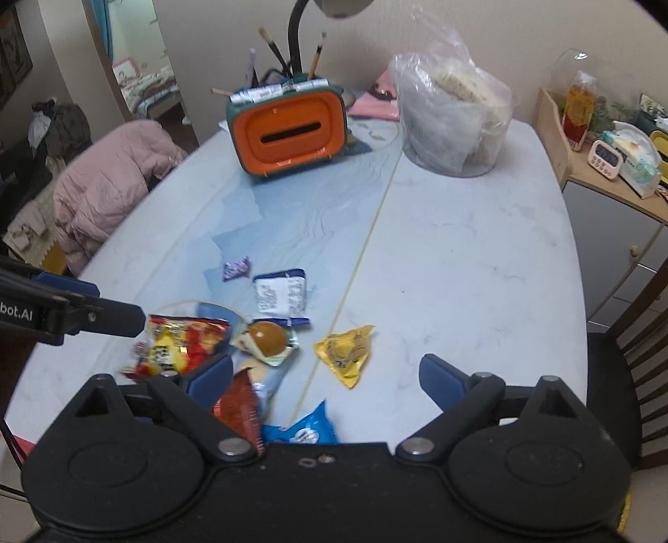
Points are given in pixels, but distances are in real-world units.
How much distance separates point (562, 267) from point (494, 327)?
16.3 centimetres

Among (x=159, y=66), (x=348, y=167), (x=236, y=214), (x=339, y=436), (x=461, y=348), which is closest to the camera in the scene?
(x=339, y=436)

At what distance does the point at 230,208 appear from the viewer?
0.490 metres

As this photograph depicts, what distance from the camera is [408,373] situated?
0.987 ft

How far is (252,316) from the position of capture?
363 mm

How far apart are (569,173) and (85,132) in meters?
2.294

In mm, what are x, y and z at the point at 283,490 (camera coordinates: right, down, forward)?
(-8, 36, 45)

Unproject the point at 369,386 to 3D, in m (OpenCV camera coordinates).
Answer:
(0.041, 0.102, 0.298)

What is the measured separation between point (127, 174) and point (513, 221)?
3.491 ft

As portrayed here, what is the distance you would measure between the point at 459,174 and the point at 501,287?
0.232 metres

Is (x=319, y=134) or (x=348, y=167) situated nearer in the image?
(x=319, y=134)

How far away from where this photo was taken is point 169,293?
0.399 meters

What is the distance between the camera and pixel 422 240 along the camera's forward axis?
0.403 meters

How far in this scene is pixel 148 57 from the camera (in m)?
2.775

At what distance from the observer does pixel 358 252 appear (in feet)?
1.322

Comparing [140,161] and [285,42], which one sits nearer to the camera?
[285,42]

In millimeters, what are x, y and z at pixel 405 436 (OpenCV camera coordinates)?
(73, 144, 263)

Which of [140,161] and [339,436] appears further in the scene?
[140,161]

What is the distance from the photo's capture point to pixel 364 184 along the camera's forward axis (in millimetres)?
488

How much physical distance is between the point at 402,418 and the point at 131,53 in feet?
17.117

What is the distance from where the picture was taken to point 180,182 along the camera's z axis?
1.869 ft

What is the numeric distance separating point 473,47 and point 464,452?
87.8 cm

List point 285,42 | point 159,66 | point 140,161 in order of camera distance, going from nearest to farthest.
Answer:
point 285,42 → point 140,161 → point 159,66
